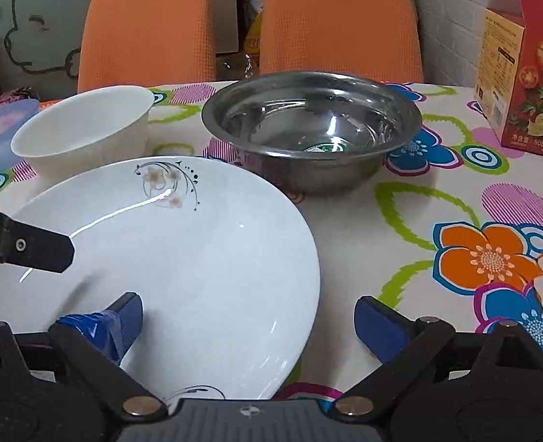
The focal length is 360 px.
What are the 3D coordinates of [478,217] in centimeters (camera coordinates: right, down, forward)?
(13.1, -0.1, 20.3)

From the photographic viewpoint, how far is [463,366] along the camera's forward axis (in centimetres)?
8.4

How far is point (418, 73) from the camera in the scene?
0.73 meters

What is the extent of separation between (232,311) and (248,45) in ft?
3.45

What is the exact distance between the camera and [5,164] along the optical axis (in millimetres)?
259

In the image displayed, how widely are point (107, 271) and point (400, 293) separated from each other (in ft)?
0.50

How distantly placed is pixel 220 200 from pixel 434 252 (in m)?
0.12

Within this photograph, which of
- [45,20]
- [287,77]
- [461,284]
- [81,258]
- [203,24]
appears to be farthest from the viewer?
[45,20]

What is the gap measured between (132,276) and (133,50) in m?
0.74

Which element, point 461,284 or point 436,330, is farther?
point 461,284

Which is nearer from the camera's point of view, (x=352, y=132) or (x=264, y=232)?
(x=264, y=232)

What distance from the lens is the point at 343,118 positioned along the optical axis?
0.824ft

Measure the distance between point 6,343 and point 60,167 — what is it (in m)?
0.16

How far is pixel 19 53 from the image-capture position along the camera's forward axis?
121.0 cm

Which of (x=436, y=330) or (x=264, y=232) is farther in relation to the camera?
(x=264, y=232)

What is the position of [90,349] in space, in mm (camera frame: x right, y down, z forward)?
(-41, 29, 71)

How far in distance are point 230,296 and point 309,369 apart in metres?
0.05

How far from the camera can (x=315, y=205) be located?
0.22 meters

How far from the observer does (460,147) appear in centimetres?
26.8

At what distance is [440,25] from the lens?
842 millimetres

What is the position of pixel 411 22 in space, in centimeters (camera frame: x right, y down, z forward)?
(32.6, -44.9, 69.6)

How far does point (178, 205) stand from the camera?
204 mm

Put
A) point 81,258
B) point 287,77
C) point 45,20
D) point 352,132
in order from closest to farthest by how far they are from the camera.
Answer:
point 81,258, point 352,132, point 287,77, point 45,20
